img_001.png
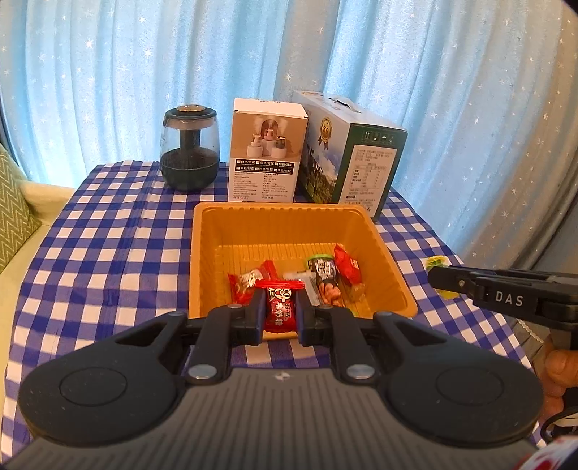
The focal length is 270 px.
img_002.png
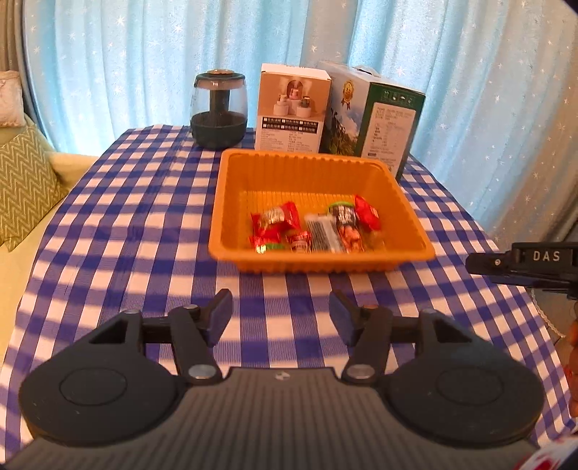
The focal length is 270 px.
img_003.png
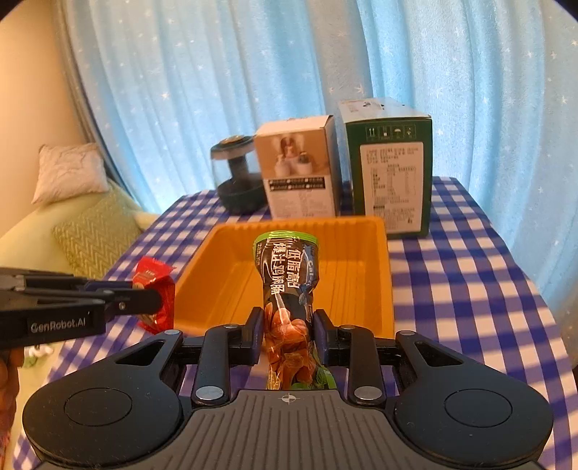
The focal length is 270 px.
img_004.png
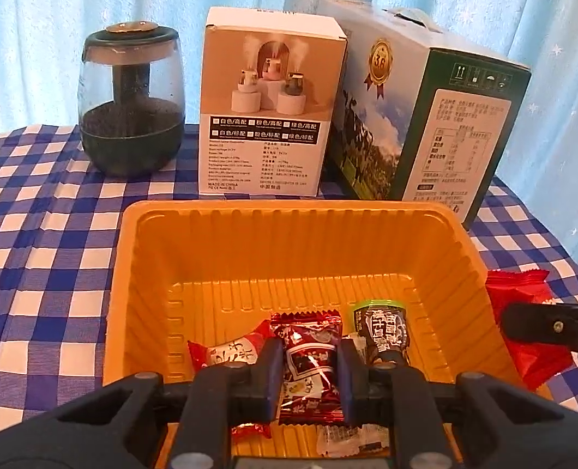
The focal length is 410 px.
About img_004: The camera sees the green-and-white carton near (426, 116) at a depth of 32.7cm.
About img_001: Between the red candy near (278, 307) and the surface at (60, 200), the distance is 103.3cm.
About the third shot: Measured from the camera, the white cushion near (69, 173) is 98.4cm away.
